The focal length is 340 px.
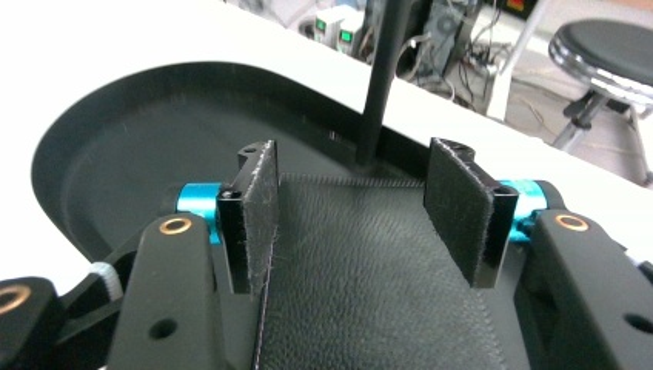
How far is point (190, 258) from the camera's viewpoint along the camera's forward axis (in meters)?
0.062

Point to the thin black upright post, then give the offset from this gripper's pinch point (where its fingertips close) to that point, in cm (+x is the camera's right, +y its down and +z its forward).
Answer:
[381,77], offset (1.9, -6.0, 5.4)

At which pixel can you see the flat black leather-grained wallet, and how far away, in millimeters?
(370, 293), 147 millimeters

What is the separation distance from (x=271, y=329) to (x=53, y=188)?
5.27 inches

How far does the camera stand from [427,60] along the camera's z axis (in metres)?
1.458

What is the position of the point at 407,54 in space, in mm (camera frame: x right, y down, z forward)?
(347, -553, 1424)

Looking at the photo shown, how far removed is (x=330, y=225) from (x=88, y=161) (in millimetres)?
145

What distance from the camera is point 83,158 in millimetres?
192

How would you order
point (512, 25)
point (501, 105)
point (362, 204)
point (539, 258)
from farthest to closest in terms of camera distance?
point (512, 25) → point (501, 105) → point (362, 204) → point (539, 258)

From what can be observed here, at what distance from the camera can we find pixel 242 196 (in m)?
0.078

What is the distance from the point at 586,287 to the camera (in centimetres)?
5.5

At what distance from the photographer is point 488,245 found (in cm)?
7.9

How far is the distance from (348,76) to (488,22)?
1811 millimetres

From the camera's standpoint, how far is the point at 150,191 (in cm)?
18.4

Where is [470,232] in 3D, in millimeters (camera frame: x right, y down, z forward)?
(37, 12, 84)

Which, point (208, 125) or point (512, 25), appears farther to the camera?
point (512, 25)

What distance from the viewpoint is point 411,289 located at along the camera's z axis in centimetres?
14.9

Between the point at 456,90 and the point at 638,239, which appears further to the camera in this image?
the point at 456,90

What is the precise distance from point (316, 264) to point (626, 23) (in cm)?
103.6
